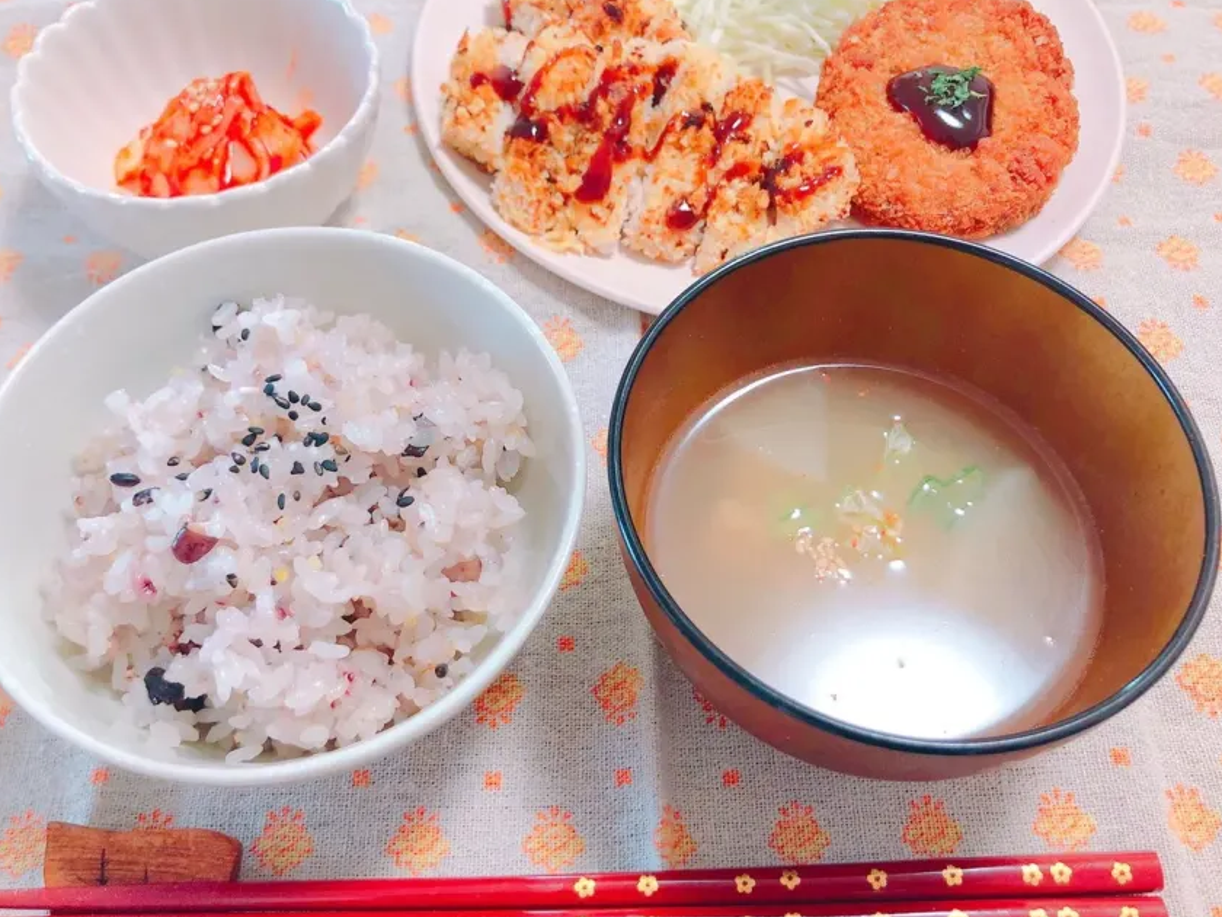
1. gripper aperture needed for the brown wooden bowl at [988, 357]?
Approximately 11.0 centimeters.
2. Okay, the small white bowl at [140, 363] versus the fluted white bowl at [162, 60]: which one's closer to the camera?
The small white bowl is nearer the lens.
3. i need the depth for the brown wooden bowl at [988, 357]
That's 24.9 centimeters.
